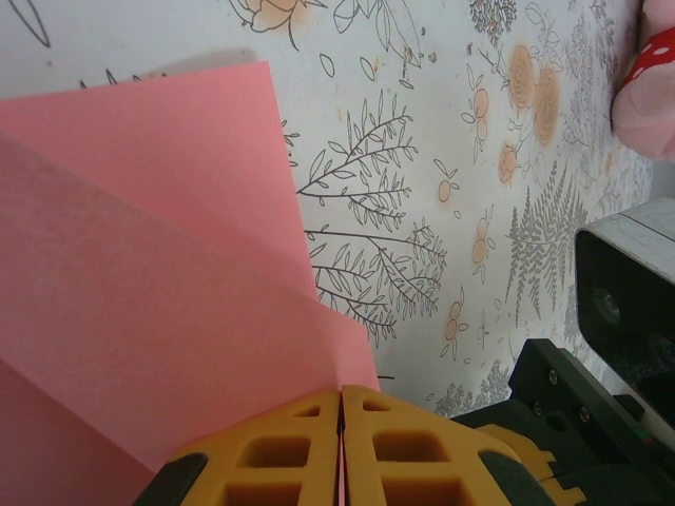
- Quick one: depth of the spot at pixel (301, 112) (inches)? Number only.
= 3.8
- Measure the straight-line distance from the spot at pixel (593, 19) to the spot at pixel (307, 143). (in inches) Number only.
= 10.2
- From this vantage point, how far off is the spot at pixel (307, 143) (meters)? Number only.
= 0.101
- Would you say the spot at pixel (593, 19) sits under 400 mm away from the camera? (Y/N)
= Y.
